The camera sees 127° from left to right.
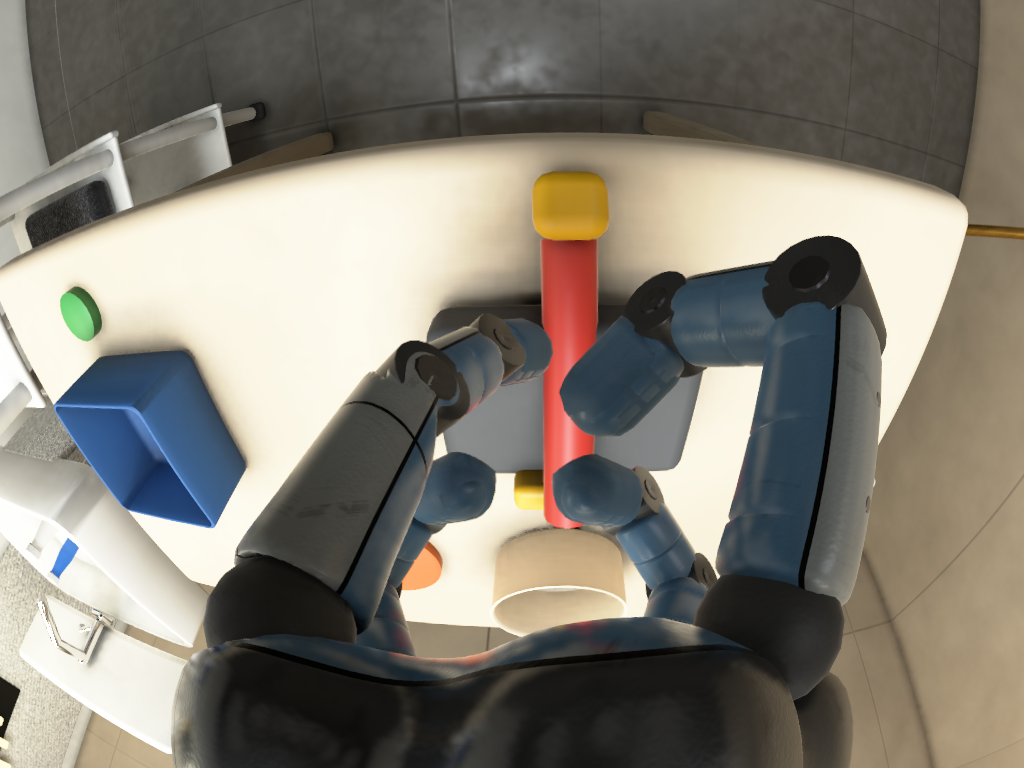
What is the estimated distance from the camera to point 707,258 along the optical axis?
0.21m

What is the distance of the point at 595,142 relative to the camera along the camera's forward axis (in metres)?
0.19

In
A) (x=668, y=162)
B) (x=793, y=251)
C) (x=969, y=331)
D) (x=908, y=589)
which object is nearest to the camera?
(x=793, y=251)

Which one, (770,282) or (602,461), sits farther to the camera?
(602,461)

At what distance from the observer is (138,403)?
21.6cm

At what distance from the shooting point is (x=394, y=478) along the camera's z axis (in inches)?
2.45

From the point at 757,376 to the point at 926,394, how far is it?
54.18 inches

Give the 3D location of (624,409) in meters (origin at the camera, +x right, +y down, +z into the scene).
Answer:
(0.022, 0.005, 0.089)

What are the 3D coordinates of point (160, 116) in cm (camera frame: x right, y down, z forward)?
(-91.0, -69.2, 80.6)

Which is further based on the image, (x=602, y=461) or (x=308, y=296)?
(x=308, y=296)

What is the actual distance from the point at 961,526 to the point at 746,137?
47.88 inches

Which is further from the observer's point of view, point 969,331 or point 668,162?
point 969,331

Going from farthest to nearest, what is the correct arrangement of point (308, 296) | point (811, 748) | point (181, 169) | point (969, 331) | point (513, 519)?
point (969, 331), point (181, 169), point (513, 519), point (308, 296), point (811, 748)

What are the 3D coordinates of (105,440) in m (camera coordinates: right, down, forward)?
(-0.336, 0.047, 0.275)

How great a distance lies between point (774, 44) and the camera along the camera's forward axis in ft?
2.25

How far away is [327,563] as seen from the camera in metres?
0.05

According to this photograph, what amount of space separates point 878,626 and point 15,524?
2583 mm

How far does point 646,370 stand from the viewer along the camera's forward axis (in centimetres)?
8.6

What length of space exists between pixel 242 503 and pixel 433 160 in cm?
34.9

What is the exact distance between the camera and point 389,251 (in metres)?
0.22

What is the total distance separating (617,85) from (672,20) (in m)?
0.19

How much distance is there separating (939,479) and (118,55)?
8.593 ft

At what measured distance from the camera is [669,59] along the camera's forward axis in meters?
0.75
